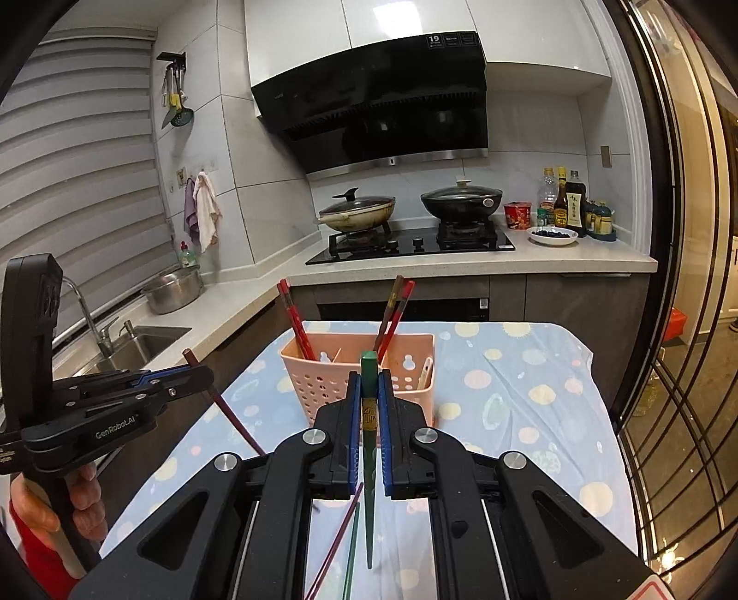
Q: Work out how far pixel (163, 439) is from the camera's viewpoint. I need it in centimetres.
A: 47.7 centimetres
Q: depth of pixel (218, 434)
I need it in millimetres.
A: 409 millimetres
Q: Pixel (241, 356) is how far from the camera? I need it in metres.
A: 0.770 metres
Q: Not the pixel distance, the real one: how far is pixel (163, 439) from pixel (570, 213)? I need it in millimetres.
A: 1504 millimetres
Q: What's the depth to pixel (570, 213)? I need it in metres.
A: 0.893 metres
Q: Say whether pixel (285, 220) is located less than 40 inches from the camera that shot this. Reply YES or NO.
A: NO
